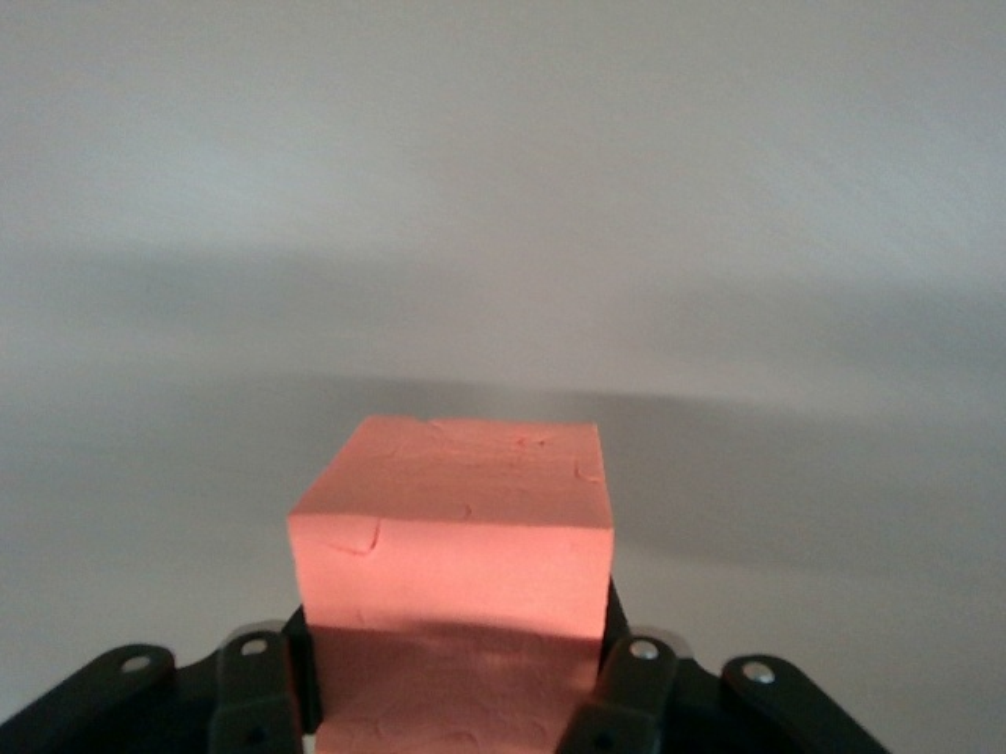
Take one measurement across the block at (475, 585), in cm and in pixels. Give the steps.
Physical size ~ 5.9 cm
Edge pixels: (299, 585), (607, 585)
Apparent size = 607 - 299 = 308 px
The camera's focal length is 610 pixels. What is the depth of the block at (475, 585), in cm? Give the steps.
Depth = focal length * physical size / apparent size = 610 * 5.9 / 308 = 11.7 cm
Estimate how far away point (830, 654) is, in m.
0.257
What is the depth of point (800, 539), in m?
0.248
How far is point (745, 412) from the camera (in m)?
0.240
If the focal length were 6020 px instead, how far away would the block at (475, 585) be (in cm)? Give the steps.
Depth = focal length * physical size / apparent size = 6020 * 5.9 / 308 = 115.3 cm
